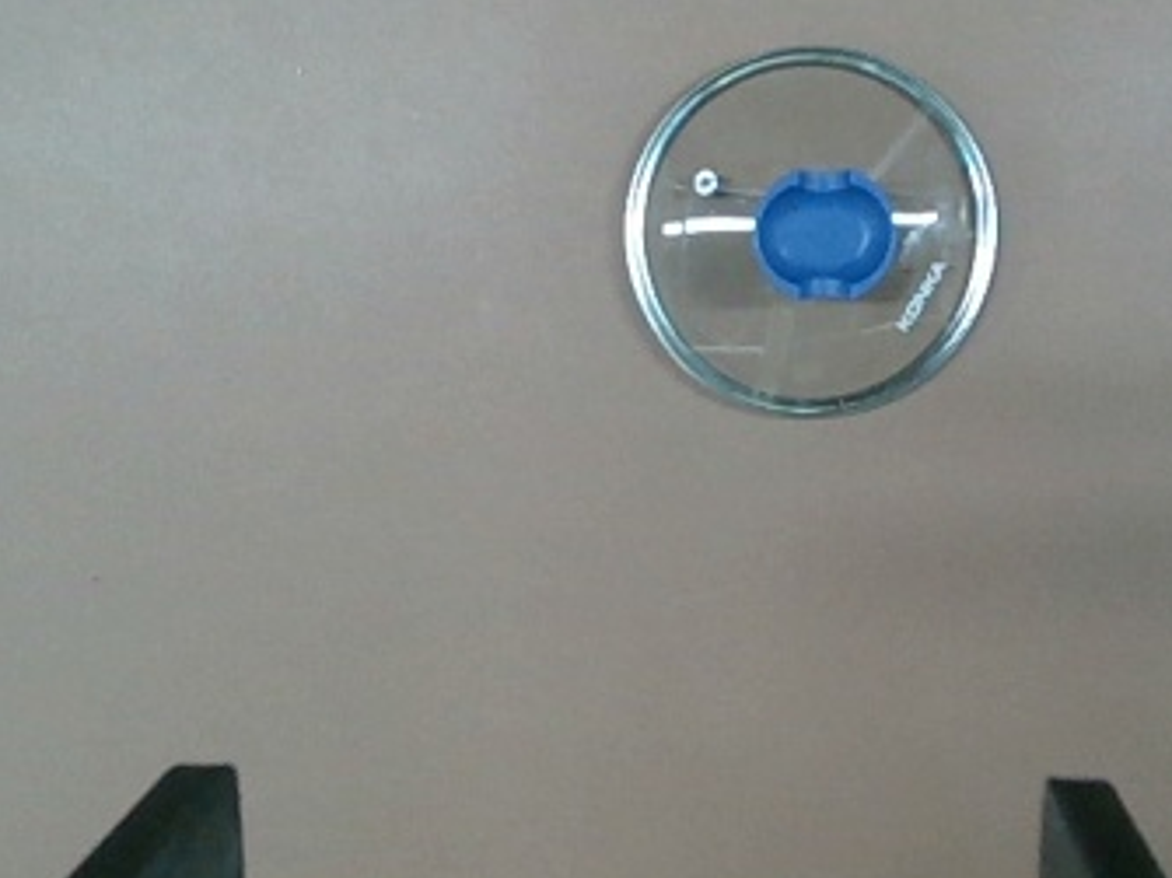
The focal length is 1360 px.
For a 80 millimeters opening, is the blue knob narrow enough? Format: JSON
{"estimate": true}

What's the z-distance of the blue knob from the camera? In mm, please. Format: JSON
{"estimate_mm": 581}

